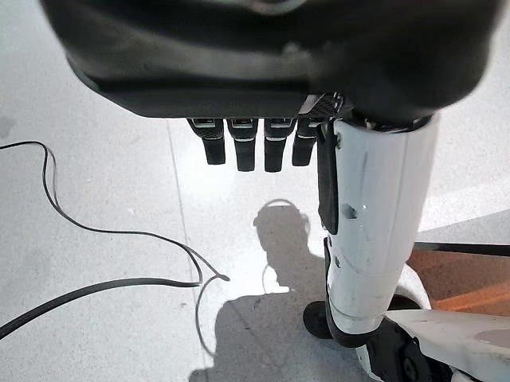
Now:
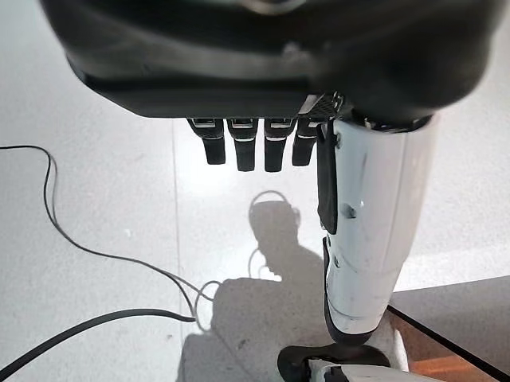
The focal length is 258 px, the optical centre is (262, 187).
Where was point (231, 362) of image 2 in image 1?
[248, 324]
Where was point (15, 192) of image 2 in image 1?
[15, 187]
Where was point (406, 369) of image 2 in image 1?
[429, 308]
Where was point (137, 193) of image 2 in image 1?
[136, 173]
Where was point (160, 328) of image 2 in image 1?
[173, 297]
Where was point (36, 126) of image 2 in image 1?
[31, 123]
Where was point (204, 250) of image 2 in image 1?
[209, 218]
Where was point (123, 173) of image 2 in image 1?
[121, 155]
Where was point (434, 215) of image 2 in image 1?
[436, 157]
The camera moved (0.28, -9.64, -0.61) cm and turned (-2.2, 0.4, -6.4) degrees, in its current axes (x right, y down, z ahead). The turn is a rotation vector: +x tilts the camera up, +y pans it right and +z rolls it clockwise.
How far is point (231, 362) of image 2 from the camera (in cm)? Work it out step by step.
Same point in image 1: (248, 324)
Lens distortion: small
Without the rotation = (248, 324) rotated by (2.2, -0.4, 6.4) degrees = (232, 309)
Shift in y = 309 - 362 = -53 px
Pixels from centre = 309 - 187 = 122 px
Depth = (focal length × move down - pixels from centre × move ahead) / shift = (258 × (-9.64) - 122 × (-0.61)) / (-53) = (-2487.12 - (-74.42)) / (-53) = -2412.7 / (-53) = 45.5 cm
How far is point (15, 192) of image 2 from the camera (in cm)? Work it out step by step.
Same point in image 1: (15, 187)
Lens distortion: small
Without the rotation = (15, 187) rotated by (2.2, -0.4, 6.4) degrees = (13, 149)
Shift in y = 149 - 192 = -43 px
Pixels from centre = 149 - 187 = -38 px
Depth = (focal length × move down - pixels from centre × move ahead) / shift = (258 × (-9.64) - (-38) × (-0.61)) / (-43) = (-2487.12 - 23.18) / (-43) = -2510.3 / (-43) = 58.4 cm
